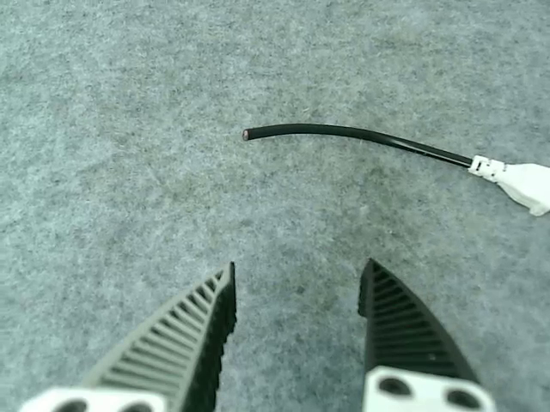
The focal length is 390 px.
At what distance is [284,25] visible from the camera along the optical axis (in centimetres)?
24.6

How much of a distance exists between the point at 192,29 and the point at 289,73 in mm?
70

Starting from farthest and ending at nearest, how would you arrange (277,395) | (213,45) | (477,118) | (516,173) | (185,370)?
(213,45)
(477,118)
(516,173)
(277,395)
(185,370)

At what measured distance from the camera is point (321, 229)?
0.617ft

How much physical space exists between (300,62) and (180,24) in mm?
82

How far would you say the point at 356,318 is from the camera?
6.72 inches

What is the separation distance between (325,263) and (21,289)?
0.462 ft

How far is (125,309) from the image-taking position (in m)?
0.174

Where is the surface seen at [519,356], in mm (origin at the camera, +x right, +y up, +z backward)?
(103, -63, -163)

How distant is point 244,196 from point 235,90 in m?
0.069

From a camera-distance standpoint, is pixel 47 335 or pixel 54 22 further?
pixel 54 22

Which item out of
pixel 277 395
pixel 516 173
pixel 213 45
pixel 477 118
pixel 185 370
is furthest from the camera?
pixel 213 45

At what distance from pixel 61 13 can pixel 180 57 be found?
9.3cm

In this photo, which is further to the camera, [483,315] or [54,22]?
[54,22]

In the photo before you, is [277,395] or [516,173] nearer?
[277,395]

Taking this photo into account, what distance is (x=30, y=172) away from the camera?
205mm

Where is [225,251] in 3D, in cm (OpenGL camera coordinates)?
(-2.3, -2.2, -18.4)

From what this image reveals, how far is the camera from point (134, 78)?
230 mm

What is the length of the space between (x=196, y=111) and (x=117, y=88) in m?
0.050

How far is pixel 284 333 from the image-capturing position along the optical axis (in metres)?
0.169

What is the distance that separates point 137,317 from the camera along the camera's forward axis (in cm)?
17.3

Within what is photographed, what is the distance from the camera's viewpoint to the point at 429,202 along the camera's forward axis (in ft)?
0.634

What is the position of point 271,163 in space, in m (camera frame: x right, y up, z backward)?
(-0.001, 0.023, -0.204)
